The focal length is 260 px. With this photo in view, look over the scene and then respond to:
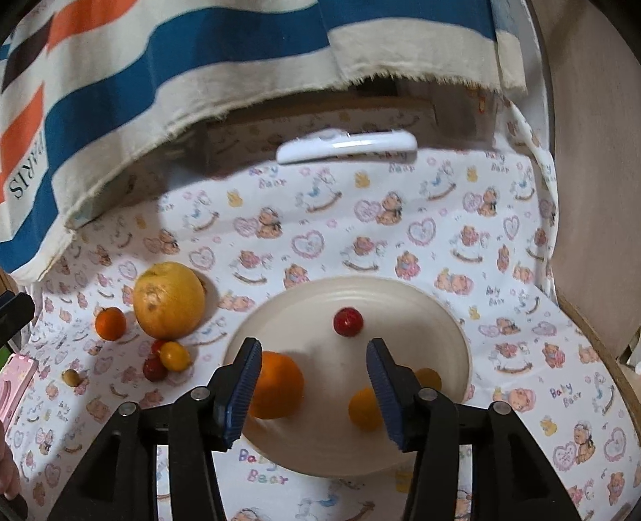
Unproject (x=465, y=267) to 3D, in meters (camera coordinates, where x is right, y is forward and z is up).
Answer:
(0.174, 0.277, -0.006)

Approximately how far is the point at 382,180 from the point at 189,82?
0.20 meters

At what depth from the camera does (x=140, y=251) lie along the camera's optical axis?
28.7 centimetres

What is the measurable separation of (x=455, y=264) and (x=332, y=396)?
0.21 metres

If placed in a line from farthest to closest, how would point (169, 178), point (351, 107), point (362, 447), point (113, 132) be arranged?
point (351, 107) → point (169, 178) → point (113, 132) → point (362, 447)

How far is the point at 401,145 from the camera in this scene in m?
0.22

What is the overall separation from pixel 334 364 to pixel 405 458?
10.4cm

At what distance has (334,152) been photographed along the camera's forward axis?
0.772 ft

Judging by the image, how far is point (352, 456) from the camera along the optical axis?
12.7 cm

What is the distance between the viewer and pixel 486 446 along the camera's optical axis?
4.9 cm

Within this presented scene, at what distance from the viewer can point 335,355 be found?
209mm

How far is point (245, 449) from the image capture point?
14.4 centimetres

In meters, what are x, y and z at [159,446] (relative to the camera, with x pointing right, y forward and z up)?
(-0.131, 0.139, -0.149)

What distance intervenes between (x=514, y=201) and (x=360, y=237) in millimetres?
213

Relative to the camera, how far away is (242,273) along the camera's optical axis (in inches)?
12.04

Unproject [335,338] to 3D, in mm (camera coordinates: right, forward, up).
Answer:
(14, 225, -70)

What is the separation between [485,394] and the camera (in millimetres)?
157

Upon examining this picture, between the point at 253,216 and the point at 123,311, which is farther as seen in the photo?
the point at 123,311

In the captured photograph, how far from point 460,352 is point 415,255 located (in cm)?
14.5

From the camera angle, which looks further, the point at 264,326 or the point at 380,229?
the point at 380,229

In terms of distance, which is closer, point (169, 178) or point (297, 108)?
point (169, 178)

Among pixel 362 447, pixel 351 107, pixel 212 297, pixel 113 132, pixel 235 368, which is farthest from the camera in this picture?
pixel 351 107

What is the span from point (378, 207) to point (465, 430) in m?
0.24
